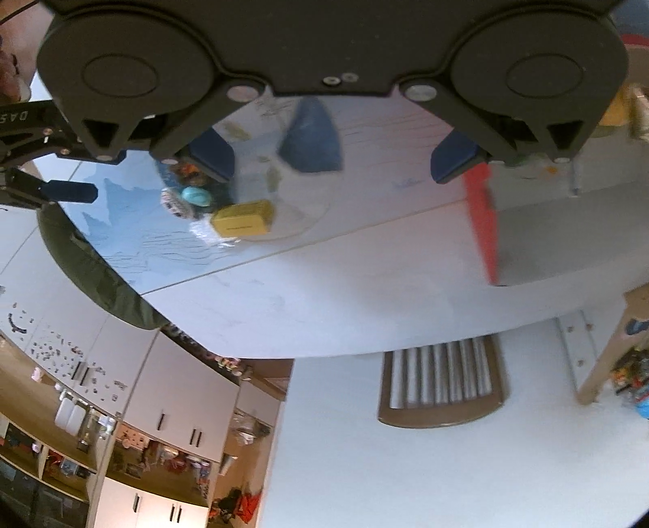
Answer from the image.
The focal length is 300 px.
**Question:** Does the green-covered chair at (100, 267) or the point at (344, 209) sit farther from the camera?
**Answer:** The farther one is the green-covered chair at (100, 267).

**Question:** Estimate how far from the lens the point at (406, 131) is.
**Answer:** That's 282 millimeters.

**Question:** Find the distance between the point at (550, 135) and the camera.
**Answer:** The point at (550, 135) sits about 66 millimeters away.

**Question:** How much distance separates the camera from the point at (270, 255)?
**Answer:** I'd estimate 433 millimeters.

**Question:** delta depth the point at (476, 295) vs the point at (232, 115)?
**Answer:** The point at (476, 295) sits 140 millimeters further back.

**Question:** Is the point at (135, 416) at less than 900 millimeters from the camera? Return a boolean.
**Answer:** false

